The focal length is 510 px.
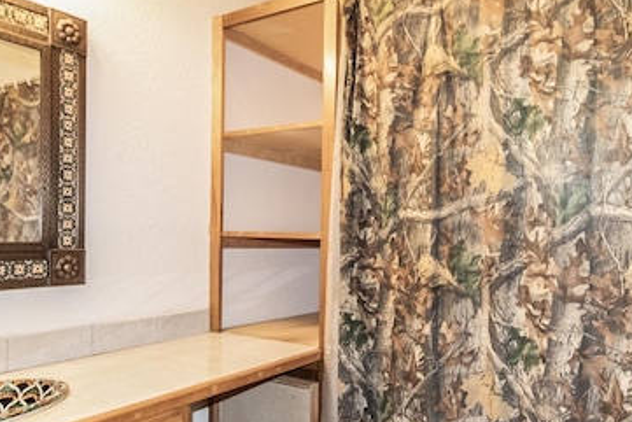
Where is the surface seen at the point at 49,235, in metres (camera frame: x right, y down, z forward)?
(-0.77, 0.08, 1.55)

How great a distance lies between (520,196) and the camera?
1.40 metres

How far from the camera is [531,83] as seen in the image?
1.40m

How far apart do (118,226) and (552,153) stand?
140cm

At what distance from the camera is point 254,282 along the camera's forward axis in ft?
7.55

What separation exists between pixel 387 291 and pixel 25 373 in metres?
1.08

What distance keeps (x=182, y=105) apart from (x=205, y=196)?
36 cm

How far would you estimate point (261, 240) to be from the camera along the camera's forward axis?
223 centimetres

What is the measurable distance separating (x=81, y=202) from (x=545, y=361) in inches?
56.8

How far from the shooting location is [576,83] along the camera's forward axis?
133 centimetres

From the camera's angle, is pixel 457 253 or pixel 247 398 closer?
pixel 457 253

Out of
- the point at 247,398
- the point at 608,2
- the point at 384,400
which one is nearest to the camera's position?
the point at 608,2

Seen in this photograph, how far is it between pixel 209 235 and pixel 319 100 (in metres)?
0.98

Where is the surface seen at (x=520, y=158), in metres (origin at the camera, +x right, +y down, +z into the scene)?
(0.58, -0.14, 1.40)

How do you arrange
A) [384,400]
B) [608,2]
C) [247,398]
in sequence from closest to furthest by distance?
[608,2], [384,400], [247,398]

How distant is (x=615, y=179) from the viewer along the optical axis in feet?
4.12

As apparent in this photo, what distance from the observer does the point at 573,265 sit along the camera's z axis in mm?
1288

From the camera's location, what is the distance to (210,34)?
214 centimetres

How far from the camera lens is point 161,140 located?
1939mm

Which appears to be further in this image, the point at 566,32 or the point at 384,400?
the point at 384,400

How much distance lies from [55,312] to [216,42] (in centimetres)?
119

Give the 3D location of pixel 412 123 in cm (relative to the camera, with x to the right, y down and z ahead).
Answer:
(31, -27, 161)
